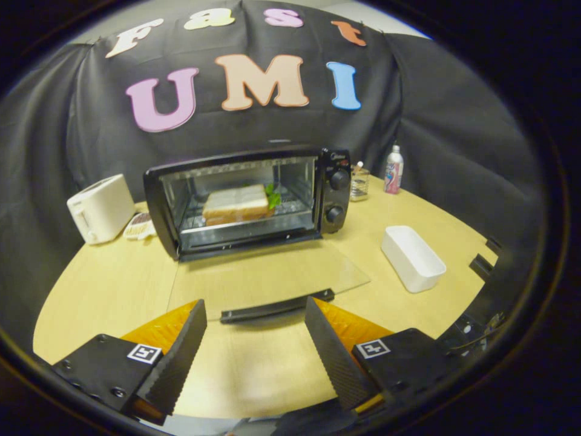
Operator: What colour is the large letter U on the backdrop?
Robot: Light purple
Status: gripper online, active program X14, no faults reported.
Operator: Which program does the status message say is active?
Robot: Program X14
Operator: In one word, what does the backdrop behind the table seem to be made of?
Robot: Fabric
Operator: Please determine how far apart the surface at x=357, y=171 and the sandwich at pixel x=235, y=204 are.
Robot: 40.7 cm
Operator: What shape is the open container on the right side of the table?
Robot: It is a long rectangle with rounded corners.
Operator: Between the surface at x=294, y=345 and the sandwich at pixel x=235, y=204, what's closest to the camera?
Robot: The surface at x=294, y=345
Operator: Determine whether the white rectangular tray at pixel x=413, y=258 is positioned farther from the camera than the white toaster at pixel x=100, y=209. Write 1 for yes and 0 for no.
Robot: 0
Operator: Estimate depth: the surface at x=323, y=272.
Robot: 31.7 cm
